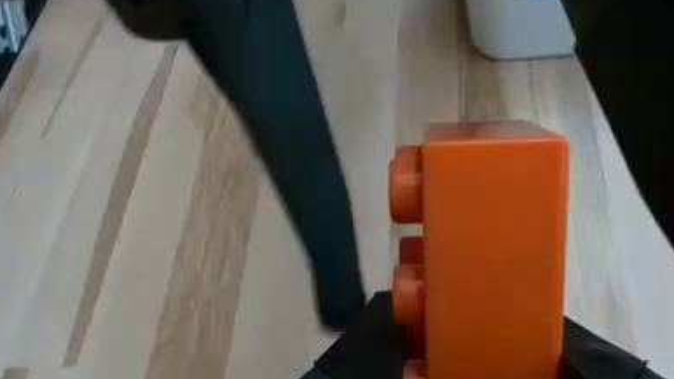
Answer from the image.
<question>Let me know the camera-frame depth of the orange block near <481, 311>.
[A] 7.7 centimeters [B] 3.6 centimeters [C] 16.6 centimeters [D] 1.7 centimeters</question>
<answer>A</answer>
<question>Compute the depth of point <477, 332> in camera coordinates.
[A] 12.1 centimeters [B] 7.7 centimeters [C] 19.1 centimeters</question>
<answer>B</answer>
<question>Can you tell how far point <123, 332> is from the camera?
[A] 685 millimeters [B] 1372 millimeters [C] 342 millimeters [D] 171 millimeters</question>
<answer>C</answer>
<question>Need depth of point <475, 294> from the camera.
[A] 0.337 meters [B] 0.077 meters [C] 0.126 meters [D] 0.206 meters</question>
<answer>B</answer>
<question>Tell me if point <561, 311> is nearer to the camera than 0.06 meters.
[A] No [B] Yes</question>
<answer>A</answer>
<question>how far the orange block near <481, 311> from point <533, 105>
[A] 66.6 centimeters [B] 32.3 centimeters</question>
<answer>B</answer>
